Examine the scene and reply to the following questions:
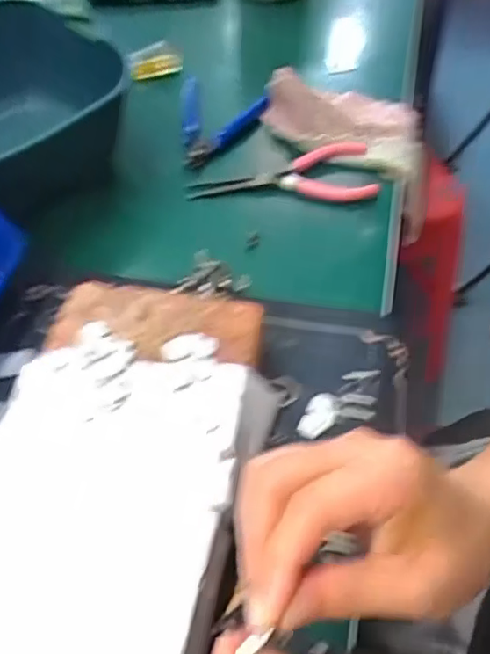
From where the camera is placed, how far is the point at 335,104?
0.509 m

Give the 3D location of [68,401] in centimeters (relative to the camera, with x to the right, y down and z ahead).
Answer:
(-8.9, 3.8, 29.3)

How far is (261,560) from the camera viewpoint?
0.193 metres

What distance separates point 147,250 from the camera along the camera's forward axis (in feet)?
1.823

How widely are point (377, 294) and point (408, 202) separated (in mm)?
103

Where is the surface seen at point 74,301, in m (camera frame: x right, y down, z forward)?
(-0.096, -0.014, 0.330)

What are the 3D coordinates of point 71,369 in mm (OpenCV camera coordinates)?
(-90, 22, 301)

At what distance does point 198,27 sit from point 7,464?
1.775 feet

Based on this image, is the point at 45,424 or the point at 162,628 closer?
the point at 162,628

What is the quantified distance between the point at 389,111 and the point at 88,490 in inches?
16.35

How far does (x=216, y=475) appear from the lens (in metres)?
0.268

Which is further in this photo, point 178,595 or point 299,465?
point 178,595

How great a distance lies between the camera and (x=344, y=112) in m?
0.511

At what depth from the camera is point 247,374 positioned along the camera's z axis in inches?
11.86

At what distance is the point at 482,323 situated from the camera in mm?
1409

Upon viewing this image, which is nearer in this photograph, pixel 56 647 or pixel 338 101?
pixel 56 647

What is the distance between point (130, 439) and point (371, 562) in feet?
0.434

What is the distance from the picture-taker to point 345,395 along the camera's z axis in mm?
338

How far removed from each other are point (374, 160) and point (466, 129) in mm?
1900

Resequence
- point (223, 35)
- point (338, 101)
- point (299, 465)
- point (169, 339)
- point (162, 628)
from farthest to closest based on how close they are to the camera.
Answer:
1. point (223, 35)
2. point (338, 101)
3. point (169, 339)
4. point (162, 628)
5. point (299, 465)

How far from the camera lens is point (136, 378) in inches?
11.69

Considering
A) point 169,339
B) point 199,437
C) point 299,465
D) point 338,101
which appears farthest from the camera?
point 338,101

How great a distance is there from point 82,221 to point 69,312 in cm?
21.3
